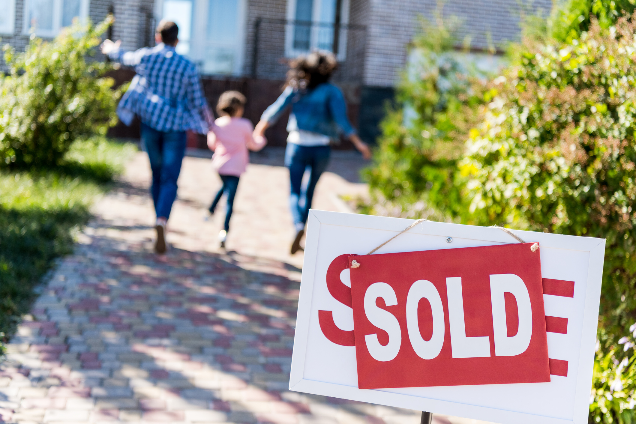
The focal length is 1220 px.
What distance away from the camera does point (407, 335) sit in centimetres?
377

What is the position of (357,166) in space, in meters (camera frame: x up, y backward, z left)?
(0.98, -26.61, -0.87)

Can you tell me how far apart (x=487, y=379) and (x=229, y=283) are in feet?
21.4

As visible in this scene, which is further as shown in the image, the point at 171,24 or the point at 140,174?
the point at 140,174

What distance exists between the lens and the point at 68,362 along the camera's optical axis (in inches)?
265

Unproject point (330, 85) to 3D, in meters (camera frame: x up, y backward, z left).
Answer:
(1.18, -11.45, -0.12)

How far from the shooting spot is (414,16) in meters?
29.9

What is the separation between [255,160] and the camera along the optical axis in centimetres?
2595

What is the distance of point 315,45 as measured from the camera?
3303 centimetres

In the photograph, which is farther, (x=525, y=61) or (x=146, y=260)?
(x=146, y=260)

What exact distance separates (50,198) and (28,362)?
22.6 feet

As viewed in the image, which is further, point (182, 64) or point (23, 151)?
point (23, 151)

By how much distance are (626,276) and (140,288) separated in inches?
162

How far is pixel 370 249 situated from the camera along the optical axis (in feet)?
12.7

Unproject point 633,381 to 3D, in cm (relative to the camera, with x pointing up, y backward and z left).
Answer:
(-77, -551, -143)

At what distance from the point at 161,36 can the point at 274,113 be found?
146cm

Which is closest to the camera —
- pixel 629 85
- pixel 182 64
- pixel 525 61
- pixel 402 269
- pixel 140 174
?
pixel 402 269

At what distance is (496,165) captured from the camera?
8.12 metres

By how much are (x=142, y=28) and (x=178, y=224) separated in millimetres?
17492

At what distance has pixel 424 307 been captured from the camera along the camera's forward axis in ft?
12.4

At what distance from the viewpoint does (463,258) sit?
376cm

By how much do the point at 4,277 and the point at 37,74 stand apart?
7512 millimetres

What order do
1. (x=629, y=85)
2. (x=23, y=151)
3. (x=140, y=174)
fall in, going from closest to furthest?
(x=629, y=85) → (x=23, y=151) → (x=140, y=174)
